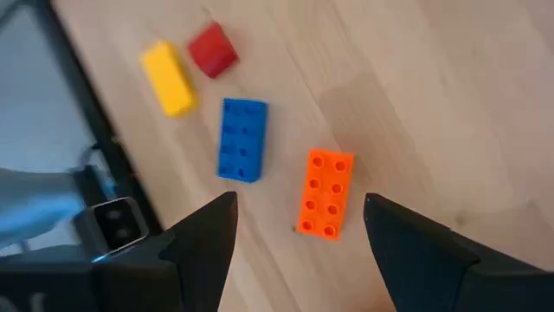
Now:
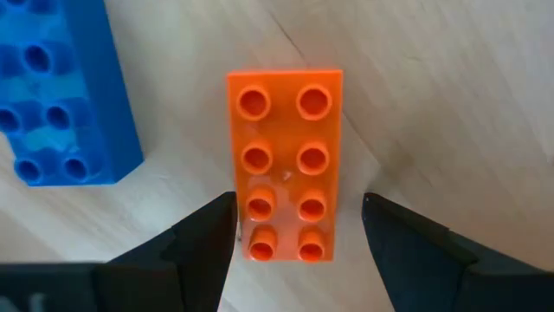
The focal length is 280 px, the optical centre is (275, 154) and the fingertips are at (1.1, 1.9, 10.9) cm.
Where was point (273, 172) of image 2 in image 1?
[319, 191]
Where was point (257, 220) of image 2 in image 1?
[307, 210]
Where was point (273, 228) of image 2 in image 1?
[313, 215]
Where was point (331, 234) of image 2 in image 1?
[339, 223]
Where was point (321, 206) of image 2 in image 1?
[336, 209]
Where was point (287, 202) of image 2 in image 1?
[322, 204]
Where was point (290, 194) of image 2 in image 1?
[324, 201]
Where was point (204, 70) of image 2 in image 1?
[301, 145]
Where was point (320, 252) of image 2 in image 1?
[332, 232]
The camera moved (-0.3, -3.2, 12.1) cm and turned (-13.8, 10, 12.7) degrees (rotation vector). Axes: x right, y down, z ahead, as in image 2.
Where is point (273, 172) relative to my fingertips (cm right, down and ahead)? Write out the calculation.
In image 1: (319, 191)
Lens distortion: small
Without the rotation = (319, 191) rotated by (13.8, -10, -12.7) degrees = (269, 118)
Parallax in y = 118 - 172 = -54 px
Pixels from centre = 118 - 154 = -36 px
Depth = (focal length * move down - pixels from centre * move ahead) / parallax = (280 * (-3.2) - (-36) * 12.1) / (-54) = (-896 - (-435.6)) / (-54) = -460.4 / (-54) = 8.5 cm
Right of the camera = (x - centre x) * depth / focal length = (273 - 275) * 8.5 / 280 = -0.1 cm
Down from the camera = (y - centre y) * depth / focal length = (172 - 154) * 8.5 / 280 = 0.5 cm
From the fingertips = (right, down, depth) - fingertips = (-0.1, 0.5, 8.5) - (1.1, 1.9, 10.9) = (-1.2, -1.4, -2.4) cm
Would the fingertips close on that exact spot? no
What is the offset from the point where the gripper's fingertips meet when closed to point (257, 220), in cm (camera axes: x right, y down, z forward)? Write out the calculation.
In image 1: (307, 210)
Lens distortion: small
Without the rotation = (307, 210) rotated by (13.8, -10, -12.7) degrees = (262, 139)
Parallax in y = 139 - 220 = -81 px
Pixels from centre = 139 - 154 = -15 px
Depth = (focal length * move down - pixels from centre * move ahead) / parallax = (280 * (-3.2) - (-15) * 12.1) / (-81) = (-896 - (-181.5)) / (-81) = -714.5 / (-81) = 8.8 cm
Right of the camera = (x - centre x) * depth / focal length = (257 - 275) * 8.8 / 280 = -0.6 cm
Down from the camera = (y - centre y) * depth / focal length = (220 - 154) * 8.8 / 280 = 2.1 cm
From the fingertips = (right, down, depth) - fingertips = (-0.6, 2.1, 8.8) - (1.1, 1.9, 10.9) = (-1.7, 0.2, -2.1) cm
Would the fingertips close on that exact spot? yes
